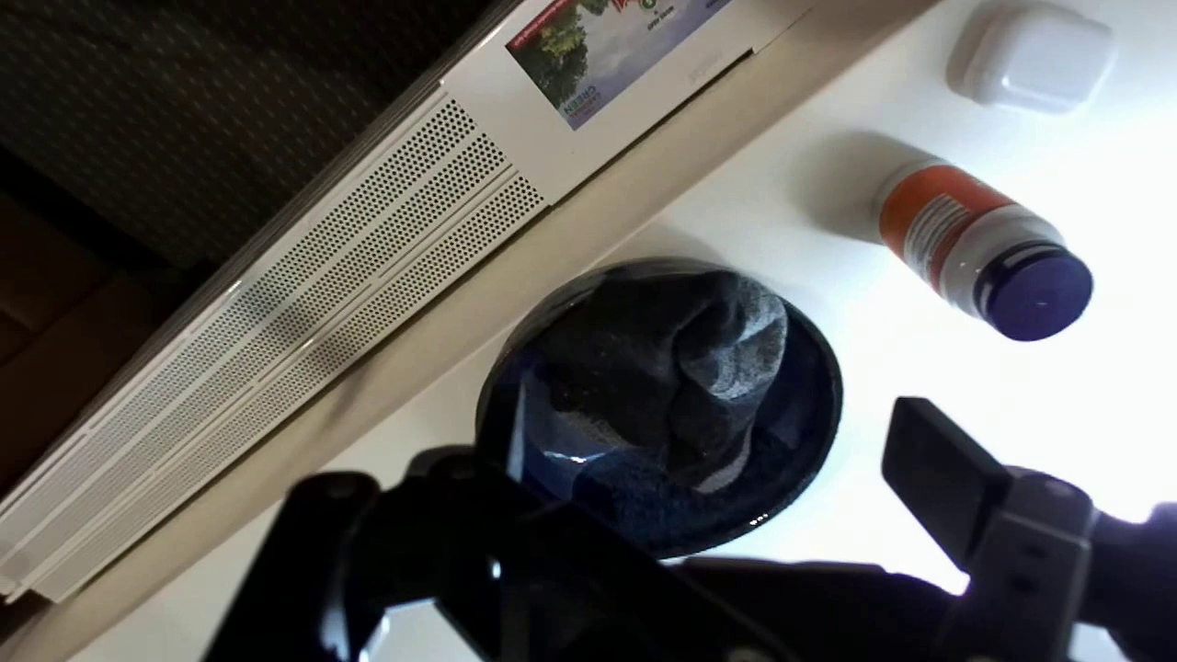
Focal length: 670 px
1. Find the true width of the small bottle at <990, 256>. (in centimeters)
4.7 cm
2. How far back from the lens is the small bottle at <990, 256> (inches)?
10.3 in
